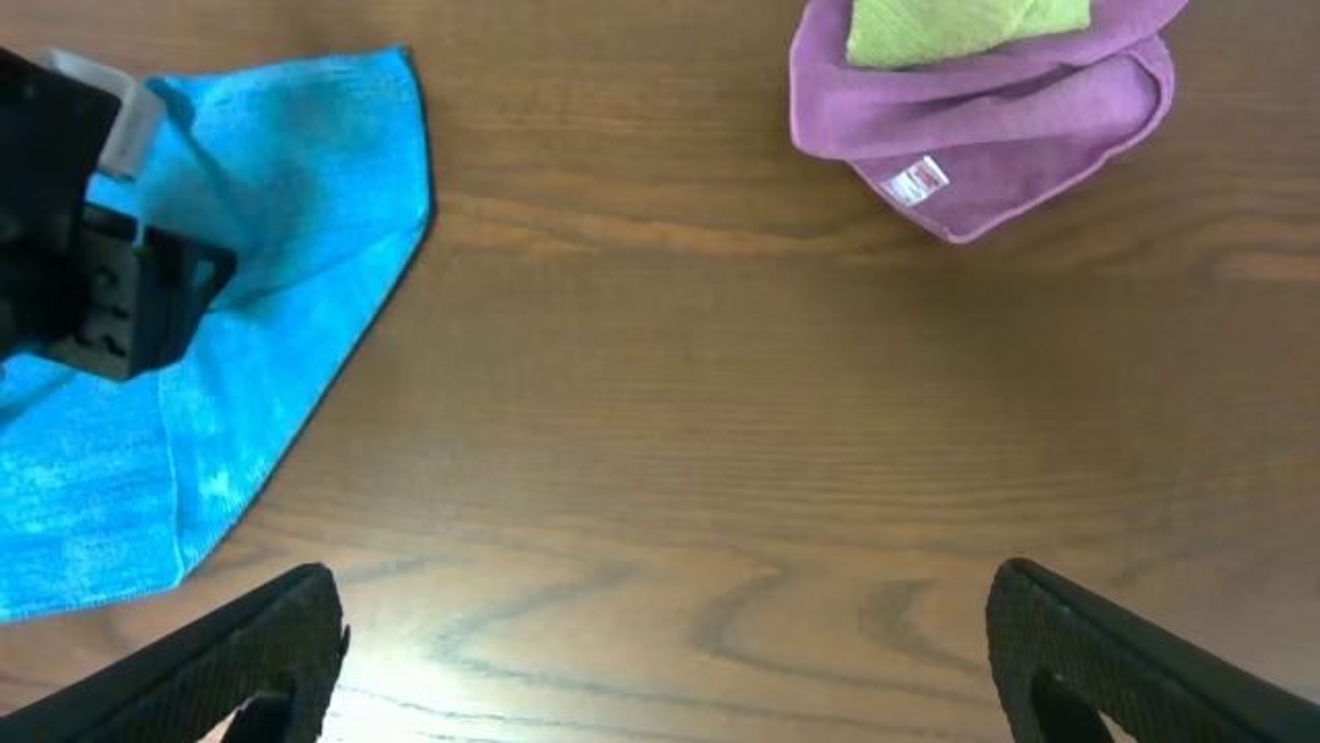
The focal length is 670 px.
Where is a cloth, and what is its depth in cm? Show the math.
Position in the image: (1019, 114)
Opposite edges: (793, 121), (1160, 121)
Size in pixels = 1160 - 793 = 367 px
Actual size ≈ 21.6 cm
Depth = focal length * actual size / size in pixels = 670 * 21.6 / 367 = 39.4 cm
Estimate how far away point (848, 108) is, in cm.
37.7
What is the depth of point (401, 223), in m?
0.397
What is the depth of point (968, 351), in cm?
38.5
